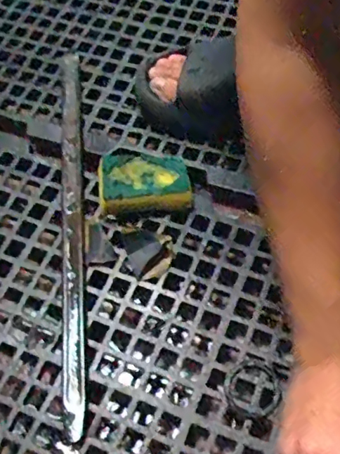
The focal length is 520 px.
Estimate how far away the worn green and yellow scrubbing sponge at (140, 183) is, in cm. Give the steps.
Opposite edges: (98, 184), (192, 184)
Physical size ≈ 10.3 cm
Apparent size = 192 - 98 = 94 px
Distance = focal length · physical size / apparent size = 520 · 10.3 / 94 = 57.0 cm
